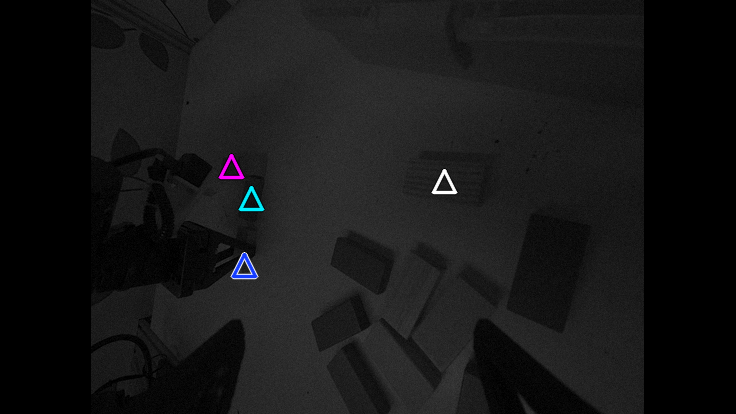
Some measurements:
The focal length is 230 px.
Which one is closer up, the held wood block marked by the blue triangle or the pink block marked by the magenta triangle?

The held wood block

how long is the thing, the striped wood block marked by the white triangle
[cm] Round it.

6 cm

